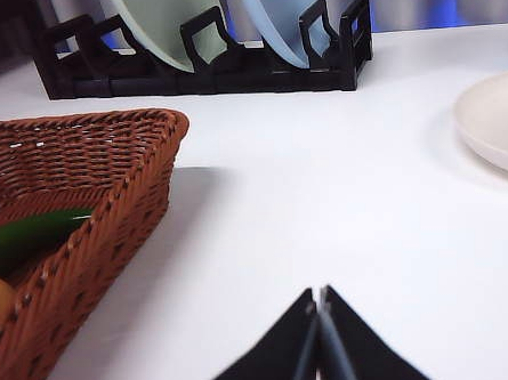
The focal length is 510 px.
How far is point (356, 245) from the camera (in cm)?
32.8
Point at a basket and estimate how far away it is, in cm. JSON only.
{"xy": [106, 162], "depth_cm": 40.2}
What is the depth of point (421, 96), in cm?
52.9
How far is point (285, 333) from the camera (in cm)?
10.1
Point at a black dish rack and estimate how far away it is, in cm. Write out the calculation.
Position in the image: (94, 71)
Endpoints: (38, 67), (369, 40)
Span in the image = sqrt((369 - 38)^2 + (67 - 40)^2) = 332 px
Actual span: about 41.4 cm
Distance = focal length * actual span / span in the image = 510 * 41.4 / 332 = 63.6 cm
